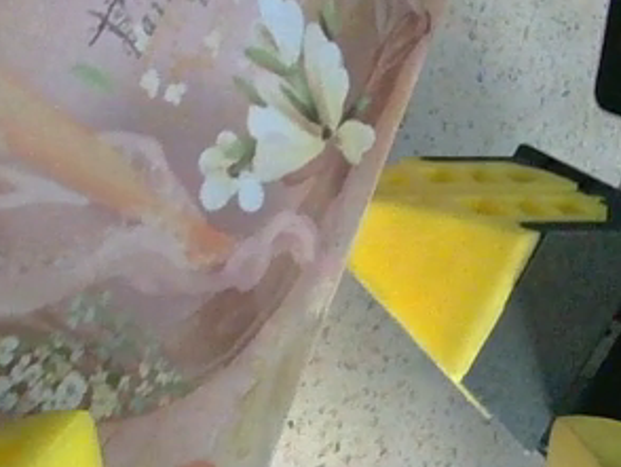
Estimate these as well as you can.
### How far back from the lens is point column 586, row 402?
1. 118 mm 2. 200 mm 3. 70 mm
2

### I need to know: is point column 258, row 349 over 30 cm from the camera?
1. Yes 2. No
2

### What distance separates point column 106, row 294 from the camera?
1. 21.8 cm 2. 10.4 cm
2

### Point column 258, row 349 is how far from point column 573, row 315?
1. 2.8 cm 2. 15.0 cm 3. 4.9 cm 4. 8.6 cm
4

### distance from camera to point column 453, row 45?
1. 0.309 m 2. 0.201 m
1

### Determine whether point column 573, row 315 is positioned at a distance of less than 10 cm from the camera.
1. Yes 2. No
2

